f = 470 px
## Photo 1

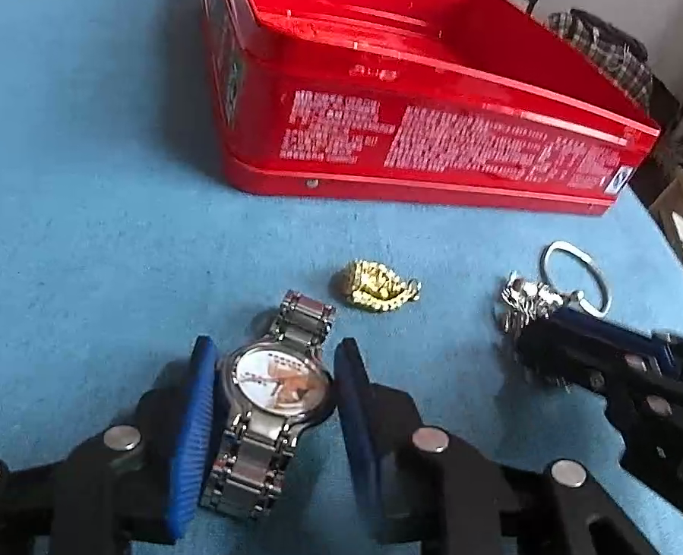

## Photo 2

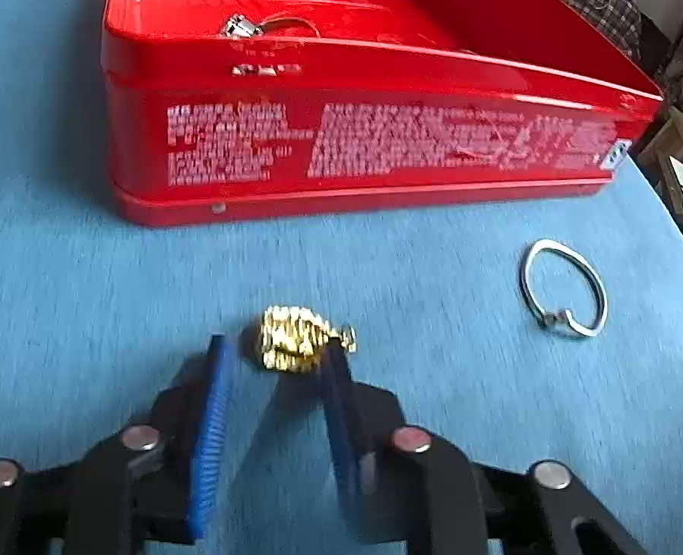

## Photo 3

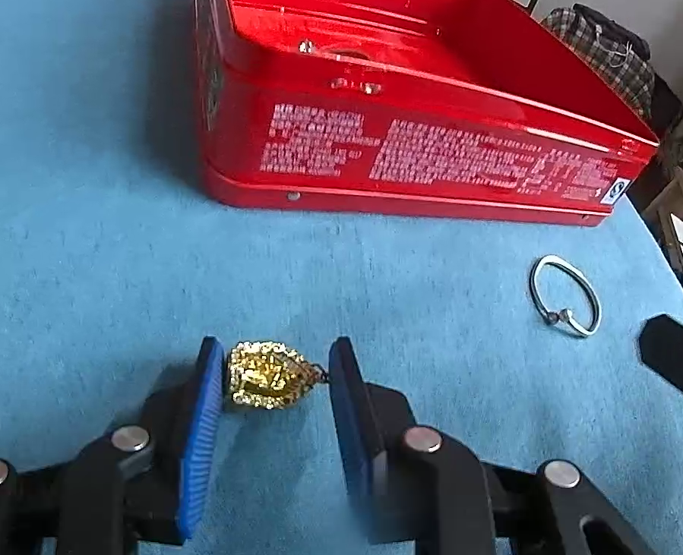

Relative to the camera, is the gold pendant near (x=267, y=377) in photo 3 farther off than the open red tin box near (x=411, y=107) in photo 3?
no
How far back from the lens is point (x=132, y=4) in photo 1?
27.8cm
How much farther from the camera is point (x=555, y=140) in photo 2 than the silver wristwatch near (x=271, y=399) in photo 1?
6.8cm
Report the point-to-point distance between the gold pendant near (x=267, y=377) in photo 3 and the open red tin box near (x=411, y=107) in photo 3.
10.4cm
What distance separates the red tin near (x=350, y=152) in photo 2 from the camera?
14.3cm
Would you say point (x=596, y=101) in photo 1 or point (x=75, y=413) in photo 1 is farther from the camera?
point (x=596, y=101) in photo 1
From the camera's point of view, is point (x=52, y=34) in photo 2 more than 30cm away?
no
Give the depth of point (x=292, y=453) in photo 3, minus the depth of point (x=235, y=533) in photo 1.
2.4cm
